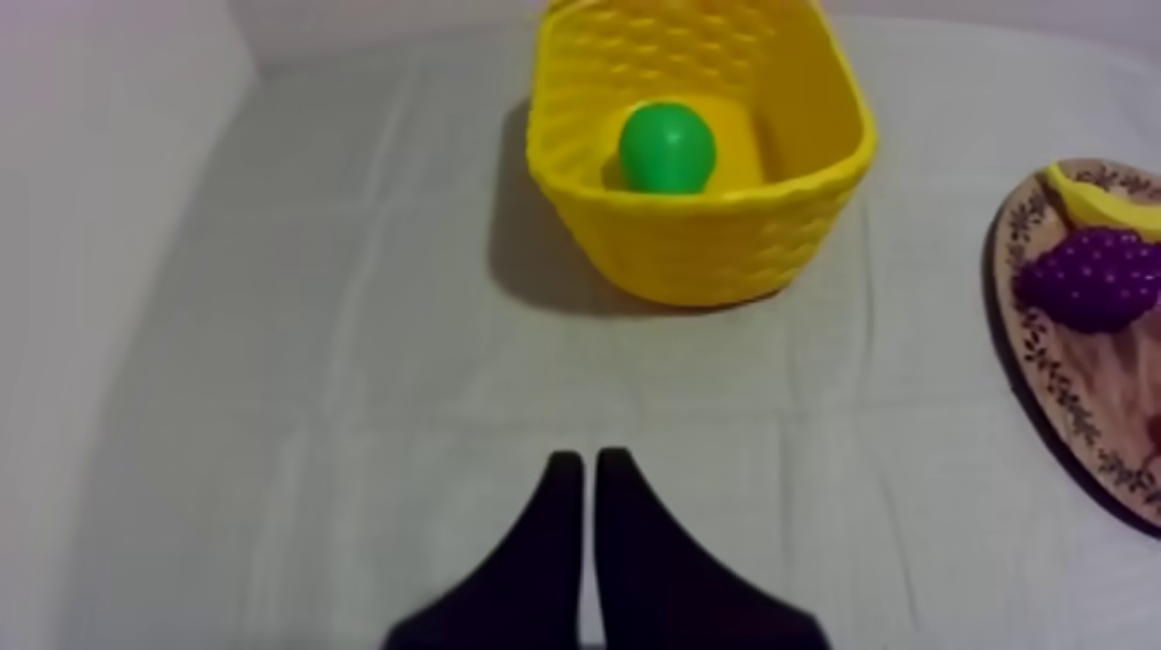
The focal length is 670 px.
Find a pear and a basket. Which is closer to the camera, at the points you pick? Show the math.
Pear: at (669, 146), depth ~ 40.7 cm
Basket: at (709, 242), depth ~ 33.9 cm
Comparison: 33.9 < 40.7
Closer: basket
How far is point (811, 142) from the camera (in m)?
0.416
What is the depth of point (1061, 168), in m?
0.423
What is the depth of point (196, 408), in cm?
42.0
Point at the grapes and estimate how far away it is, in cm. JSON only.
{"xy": [1092, 277], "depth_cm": 33.5}
